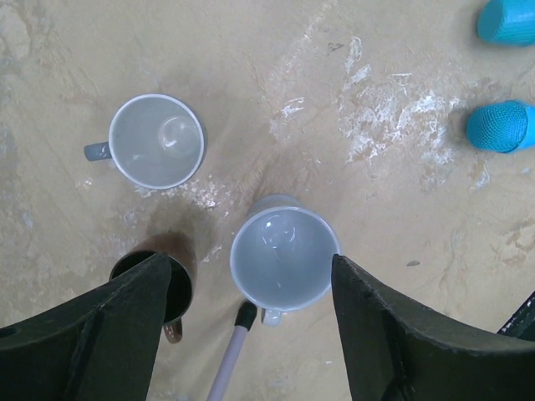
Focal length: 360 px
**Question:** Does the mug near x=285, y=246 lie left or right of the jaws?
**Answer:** Right.

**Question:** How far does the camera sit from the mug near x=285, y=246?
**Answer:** 34.9 centimetres.

